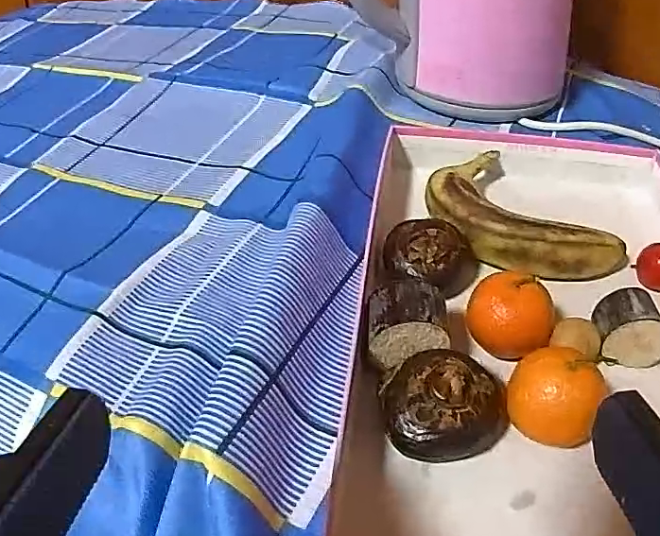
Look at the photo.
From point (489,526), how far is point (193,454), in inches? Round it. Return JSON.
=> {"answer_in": 4}
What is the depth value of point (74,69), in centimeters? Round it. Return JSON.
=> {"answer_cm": 54}
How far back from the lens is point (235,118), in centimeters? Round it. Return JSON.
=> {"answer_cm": 44}
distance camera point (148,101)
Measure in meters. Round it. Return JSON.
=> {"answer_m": 0.47}
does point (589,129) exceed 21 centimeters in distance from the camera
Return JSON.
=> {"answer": true}
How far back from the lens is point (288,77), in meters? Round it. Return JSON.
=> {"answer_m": 0.48}
